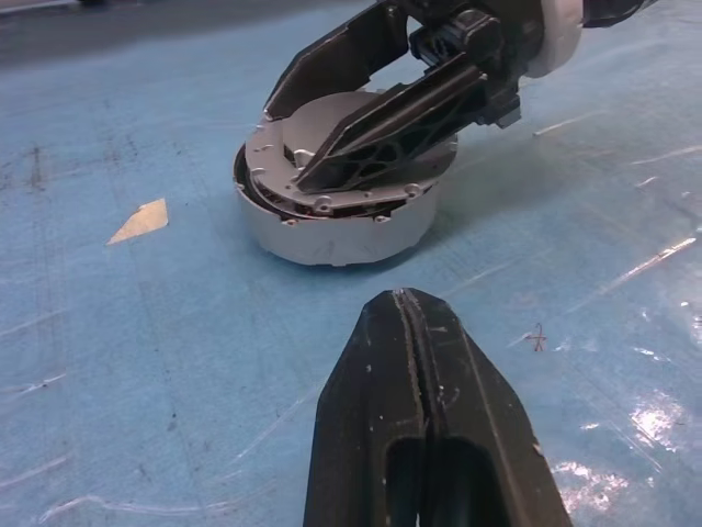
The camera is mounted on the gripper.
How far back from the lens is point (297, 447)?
13.1 cm
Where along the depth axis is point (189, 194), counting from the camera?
23.2 cm
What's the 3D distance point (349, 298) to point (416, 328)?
9.4 cm
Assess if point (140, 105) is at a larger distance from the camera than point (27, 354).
yes
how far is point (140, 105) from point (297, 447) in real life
29.3 cm
